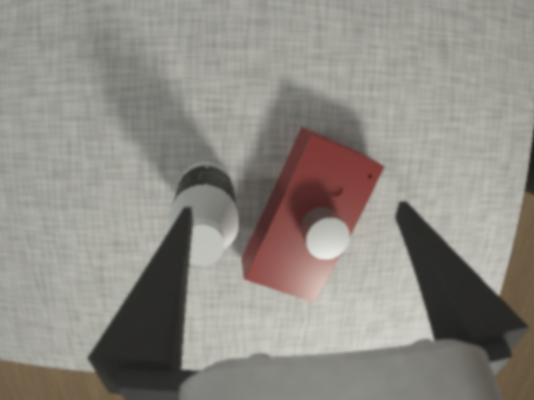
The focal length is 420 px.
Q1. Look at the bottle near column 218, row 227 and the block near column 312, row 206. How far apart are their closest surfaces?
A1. 3.4 cm.

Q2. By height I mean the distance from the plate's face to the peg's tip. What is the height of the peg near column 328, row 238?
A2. 2.7 cm.

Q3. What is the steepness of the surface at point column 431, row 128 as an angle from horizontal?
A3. 0°.

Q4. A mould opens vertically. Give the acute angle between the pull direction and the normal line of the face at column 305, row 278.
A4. 0°.

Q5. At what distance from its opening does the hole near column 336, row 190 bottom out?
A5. 0.3 cm.

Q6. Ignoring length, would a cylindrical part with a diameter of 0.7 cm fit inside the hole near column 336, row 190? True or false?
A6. True.

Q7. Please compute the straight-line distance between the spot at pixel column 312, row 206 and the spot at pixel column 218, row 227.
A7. 11.5 cm.

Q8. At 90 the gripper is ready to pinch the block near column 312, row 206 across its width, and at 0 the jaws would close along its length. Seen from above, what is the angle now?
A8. 66°.

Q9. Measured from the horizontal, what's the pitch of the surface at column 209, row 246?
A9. 0°.

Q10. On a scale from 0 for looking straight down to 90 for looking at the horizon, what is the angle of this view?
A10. 20°.

